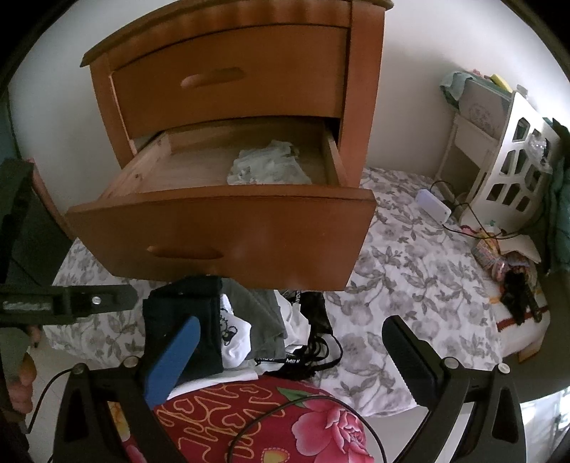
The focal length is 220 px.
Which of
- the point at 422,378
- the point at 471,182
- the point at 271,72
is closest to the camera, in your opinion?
the point at 422,378

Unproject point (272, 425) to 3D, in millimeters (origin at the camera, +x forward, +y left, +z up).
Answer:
(159, 15, -166)

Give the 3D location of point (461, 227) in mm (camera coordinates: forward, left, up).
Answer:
(496, -512, 69)

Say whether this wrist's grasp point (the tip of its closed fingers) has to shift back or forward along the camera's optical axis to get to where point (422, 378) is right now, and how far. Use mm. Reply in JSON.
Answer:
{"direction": "back", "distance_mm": 67}

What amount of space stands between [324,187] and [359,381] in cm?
30.1

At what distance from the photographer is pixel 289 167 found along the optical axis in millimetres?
323

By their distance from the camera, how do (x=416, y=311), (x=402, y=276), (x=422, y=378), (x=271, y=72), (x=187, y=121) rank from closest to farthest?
(x=422, y=378), (x=271, y=72), (x=187, y=121), (x=416, y=311), (x=402, y=276)

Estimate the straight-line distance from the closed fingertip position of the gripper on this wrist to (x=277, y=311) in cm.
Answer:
17.4

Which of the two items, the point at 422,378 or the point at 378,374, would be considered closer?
the point at 422,378

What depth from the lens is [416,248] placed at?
453 mm

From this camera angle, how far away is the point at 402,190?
59.0 centimetres

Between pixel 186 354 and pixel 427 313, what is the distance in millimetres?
425

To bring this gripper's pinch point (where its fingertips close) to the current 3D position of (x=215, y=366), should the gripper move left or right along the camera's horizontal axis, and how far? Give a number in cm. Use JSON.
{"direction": "left", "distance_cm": 7.5}

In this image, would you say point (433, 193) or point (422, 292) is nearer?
point (422, 292)

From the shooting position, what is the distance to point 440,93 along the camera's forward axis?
0.427 m

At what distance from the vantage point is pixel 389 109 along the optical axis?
51.9 centimetres

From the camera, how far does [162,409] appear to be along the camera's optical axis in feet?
0.498

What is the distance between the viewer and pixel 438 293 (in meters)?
0.379

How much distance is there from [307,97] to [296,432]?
0.400 metres

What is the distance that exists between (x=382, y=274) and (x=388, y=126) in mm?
488

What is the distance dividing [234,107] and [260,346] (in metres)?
0.325

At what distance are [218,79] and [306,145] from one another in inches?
9.02

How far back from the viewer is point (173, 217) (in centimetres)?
17.8

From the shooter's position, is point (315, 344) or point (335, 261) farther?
point (315, 344)

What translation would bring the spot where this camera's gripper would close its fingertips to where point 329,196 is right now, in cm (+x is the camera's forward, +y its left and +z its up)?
(2.9, -2.9, 7.7)

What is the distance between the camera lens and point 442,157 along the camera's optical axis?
60.4 cm

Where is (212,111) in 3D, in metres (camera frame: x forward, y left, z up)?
(0.267, 0.115, 0.210)
